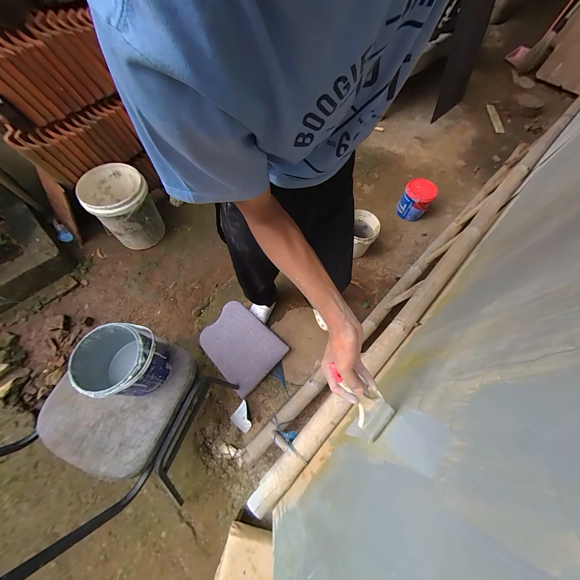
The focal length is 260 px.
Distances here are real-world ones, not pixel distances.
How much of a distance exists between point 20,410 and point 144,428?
0.827 meters

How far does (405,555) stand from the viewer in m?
0.236

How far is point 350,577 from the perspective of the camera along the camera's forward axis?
10.93 inches

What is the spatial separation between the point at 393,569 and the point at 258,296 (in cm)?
96.0

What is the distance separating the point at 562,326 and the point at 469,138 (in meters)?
2.471

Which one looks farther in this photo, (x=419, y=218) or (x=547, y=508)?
(x=419, y=218)

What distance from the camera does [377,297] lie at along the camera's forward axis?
1439mm

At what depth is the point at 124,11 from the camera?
6.24 inches

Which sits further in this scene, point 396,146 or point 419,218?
point 396,146

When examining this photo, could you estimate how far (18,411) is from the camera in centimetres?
110.3

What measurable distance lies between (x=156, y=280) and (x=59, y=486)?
0.940m

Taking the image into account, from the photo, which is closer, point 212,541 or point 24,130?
point 212,541

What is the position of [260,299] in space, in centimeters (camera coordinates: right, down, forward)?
(-13.7, 4.6, 118.5)

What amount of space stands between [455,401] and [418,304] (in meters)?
0.611

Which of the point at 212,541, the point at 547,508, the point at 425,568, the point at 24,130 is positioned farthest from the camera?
the point at 24,130

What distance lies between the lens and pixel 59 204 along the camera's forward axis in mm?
1424

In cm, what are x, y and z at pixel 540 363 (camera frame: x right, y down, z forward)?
(27.0, 7.9, 27.8)

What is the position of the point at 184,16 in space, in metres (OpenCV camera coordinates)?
(-0.066, -0.170, 0.160)

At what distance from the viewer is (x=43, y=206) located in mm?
1442

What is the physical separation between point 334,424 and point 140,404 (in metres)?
0.589

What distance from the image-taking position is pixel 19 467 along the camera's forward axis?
100.9 centimetres

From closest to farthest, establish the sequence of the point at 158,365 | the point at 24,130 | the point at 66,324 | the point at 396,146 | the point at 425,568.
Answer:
the point at 425,568, the point at 158,365, the point at 24,130, the point at 66,324, the point at 396,146

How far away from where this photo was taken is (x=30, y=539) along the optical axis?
36.10 inches
